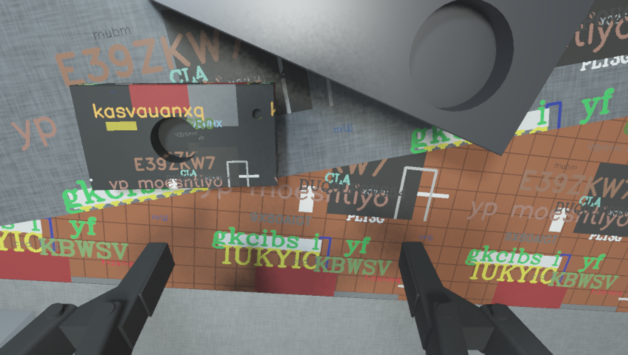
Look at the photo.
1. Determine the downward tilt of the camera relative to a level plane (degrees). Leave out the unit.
71
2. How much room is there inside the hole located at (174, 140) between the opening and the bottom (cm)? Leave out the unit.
1
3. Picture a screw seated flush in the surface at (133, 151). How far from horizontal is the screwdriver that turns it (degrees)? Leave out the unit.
90
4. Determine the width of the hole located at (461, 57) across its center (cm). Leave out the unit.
4
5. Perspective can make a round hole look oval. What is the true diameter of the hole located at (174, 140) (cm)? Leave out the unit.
2
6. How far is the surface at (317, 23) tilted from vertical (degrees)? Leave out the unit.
90
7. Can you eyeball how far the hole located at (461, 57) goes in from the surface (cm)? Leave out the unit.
1
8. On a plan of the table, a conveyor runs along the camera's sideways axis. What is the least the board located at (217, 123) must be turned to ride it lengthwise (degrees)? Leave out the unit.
0
